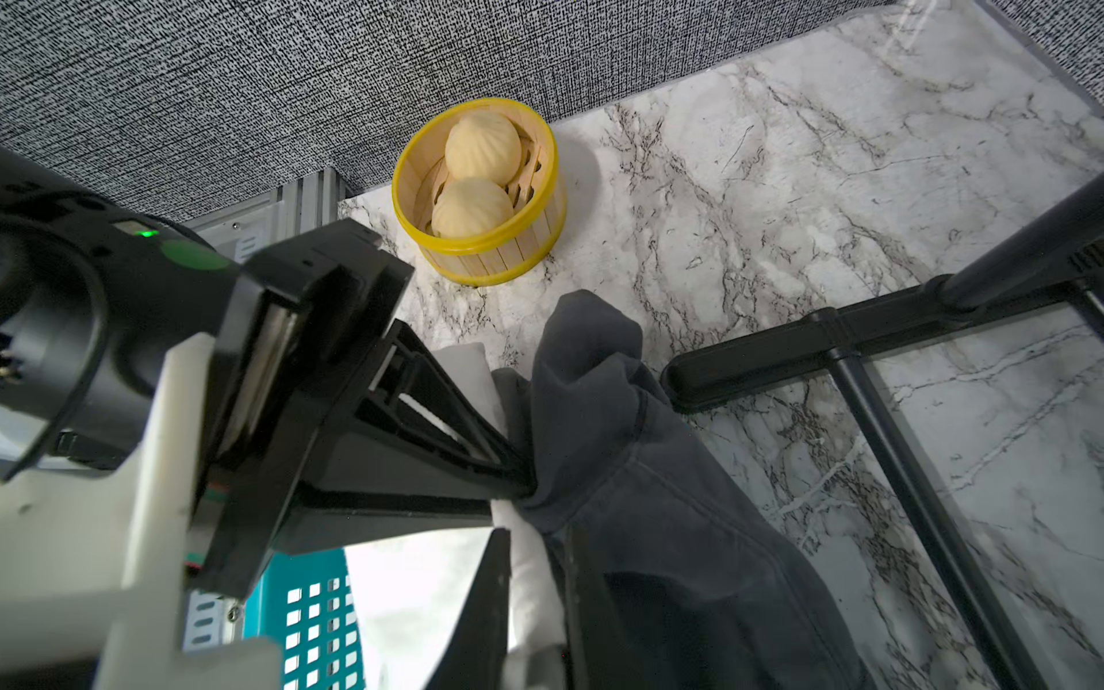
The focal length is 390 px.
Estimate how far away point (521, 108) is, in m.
0.363
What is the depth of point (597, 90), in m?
0.486
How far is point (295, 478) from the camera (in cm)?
9.8
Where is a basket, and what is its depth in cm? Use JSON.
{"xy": [492, 257], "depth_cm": 34.3}
